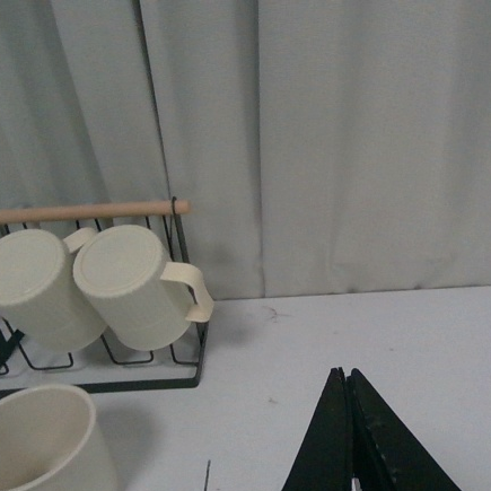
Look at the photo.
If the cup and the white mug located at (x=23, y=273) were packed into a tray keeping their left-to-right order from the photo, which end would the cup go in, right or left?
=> right
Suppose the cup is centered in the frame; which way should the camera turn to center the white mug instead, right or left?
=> left
